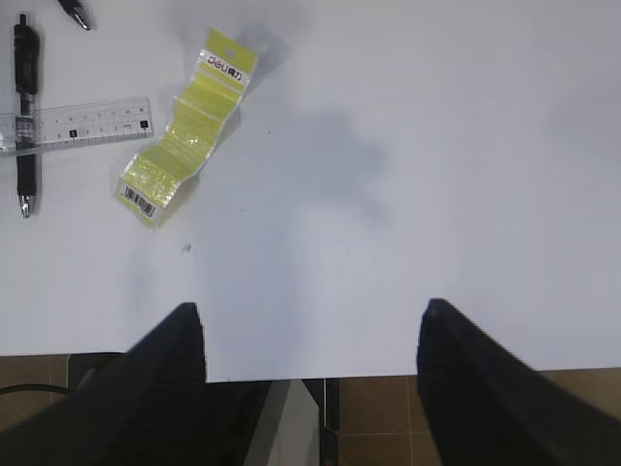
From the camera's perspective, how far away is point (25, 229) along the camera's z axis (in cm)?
35.5

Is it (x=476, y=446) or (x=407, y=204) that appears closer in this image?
(x=476, y=446)

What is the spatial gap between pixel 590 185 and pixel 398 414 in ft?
3.046

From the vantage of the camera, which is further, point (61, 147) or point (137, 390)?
point (61, 147)

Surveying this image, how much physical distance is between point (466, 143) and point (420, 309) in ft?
0.400

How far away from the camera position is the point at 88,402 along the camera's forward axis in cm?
7.5

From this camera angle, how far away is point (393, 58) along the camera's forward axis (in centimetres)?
34.0

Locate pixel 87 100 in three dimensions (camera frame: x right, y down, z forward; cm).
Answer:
(-16.5, -8.4, 35.2)

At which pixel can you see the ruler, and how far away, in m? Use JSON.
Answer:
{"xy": [79, 125], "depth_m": 0.348}

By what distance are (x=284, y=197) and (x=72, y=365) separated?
2.756ft

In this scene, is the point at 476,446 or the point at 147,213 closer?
the point at 476,446

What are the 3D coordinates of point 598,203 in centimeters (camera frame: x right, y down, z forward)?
(19.8, -0.8, 33.3)

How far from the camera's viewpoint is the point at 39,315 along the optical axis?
354 mm

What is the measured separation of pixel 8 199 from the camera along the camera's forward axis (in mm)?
355

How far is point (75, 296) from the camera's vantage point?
1.159ft

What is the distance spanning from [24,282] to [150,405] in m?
0.328

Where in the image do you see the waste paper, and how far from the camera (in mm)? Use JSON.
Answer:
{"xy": [189, 131], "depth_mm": 342}

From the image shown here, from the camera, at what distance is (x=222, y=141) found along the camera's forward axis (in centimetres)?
34.7

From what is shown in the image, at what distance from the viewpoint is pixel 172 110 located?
1.145ft
